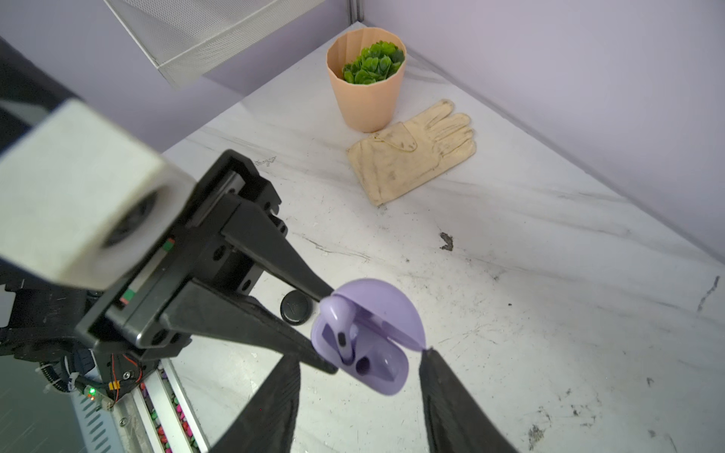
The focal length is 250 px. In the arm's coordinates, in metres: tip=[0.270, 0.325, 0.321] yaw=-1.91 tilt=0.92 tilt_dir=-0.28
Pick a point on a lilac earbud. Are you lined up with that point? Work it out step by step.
Lilac earbud: at (338, 310)
Spot straight below the gripper: (359, 361)
Error right in the image ≈ -0.009 m
Error up in the image ≈ 0.019 m
Image right, in the arm's axes = (cos(yaw), sin(yaw)) = (cos(-1.91), sin(-1.91)) = (-0.333, -0.943)
Image up, in the arm's axes = (-sin(yaw), cos(yaw)) = (0.943, -0.333)
Move = error right × image right + error up × image up = -0.009 × (-0.333, -0.943) + 0.019 × (0.943, -0.333) = (0.021, 0.002) m
Target = tip + move = (0.270, 0.325) + (0.021, 0.002) = (0.291, 0.327) m
Length of the move = √(0.021² + 0.002²) = 0.021 m
Lined up (within 0.02 m)? 0.021 ≥ 0.02, so no
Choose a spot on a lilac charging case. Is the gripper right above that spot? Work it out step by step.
Lilac charging case: at (386, 321)
Spot straight below the gripper: (359, 361)
Error right in the image ≈ 0.013 m
Error up in the image ≈ 0.015 m
Image right, in the arm's axes = (cos(yaw), sin(yaw)) = (cos(-1.91), sin(-1.91)) = (-0.333, -0.943)
Image up, in the arm's axes = (-sin(yaw), cos(yaw)) = (0.943, -0.333)
Move = error right × image right + error up × image up = 0.013 × (-0.333, -0.943) + 0.015 × (0.943, -0.333) = (0.010, -0.017) m
Target = tip + move = (0.270, 0.325) + (0.010, -0.017) = (0.280, 0.308) m
Length of the move = √(0.010² + (-0.017)²) = 0.01972 m
Lined up (within 0.02 m)? 0.01972 < 0.02, so yes
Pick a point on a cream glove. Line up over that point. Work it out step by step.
Cream glove: at (396, 159)
Spot straight below the gripper: (359, 361)
Error right in the image ≈ 0.058 m
Error up in the image ≈ 0.311 m
Image right, in the arm's axes = (cos(yaw), sin(yaw)) = (cos(-1.91), sin(-1.91)) = (-0.333, -0.943)
Image up, in the arm's axes = (-sin(yaw), cos(yaw)) = (0.943, -0.333)
Move = error right × image right + error up × image up = 0.058 × (-0.333, -0.943) + 0.311 × (0.943, -0.333) = (0.274, -0.158) m
Target = tip + move = (0.270, 0.325) + (0.274, -0.158) = (0.544, 0.167) m
Length of the move = √(0.274² + (-0.158)²) = 0.316 m
Lined up already (within 0.02 m)? 0.316 ≥ 0.02, so no
